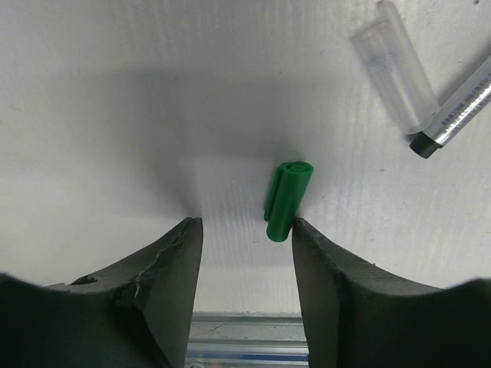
the white pen lateral position vs fingertips	right 7.6 cm
the dark green pen cap separation from fingertips	2.8 cm
gripper advance to level with the white pen	0.8 cm
